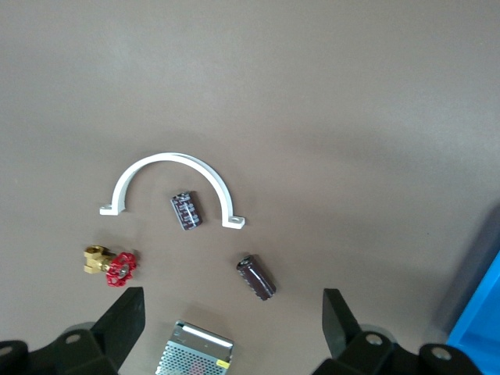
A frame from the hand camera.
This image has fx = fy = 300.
Q1. What's the minimum gripper opening that fits around the dark brown cylindrical capacitor at pixel (248, 267)? A rough figure will do.
A1. approximately 29 mm

Q2. Can u tell how long the dark brown cylindrical capacitor at pixel (248, 267) is
A rough figure will do.
A2. approximately 66 mm

